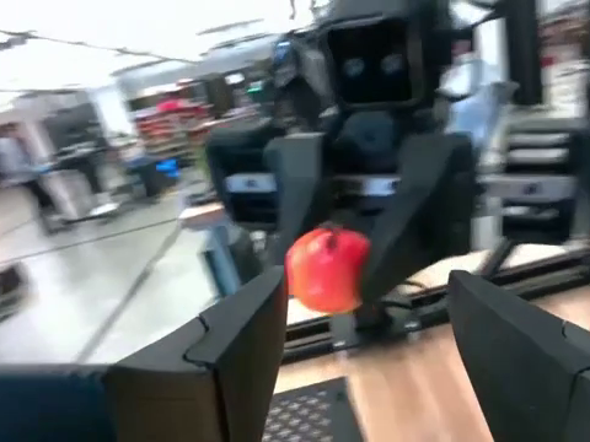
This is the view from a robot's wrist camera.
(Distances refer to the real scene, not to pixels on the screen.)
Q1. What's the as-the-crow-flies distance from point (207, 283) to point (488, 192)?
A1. 289.2 centimetres.

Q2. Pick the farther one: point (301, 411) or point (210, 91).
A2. Point (210, 91).

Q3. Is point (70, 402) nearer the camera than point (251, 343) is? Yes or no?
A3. Yes.

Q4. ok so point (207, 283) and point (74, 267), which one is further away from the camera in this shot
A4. Point (74, 267).

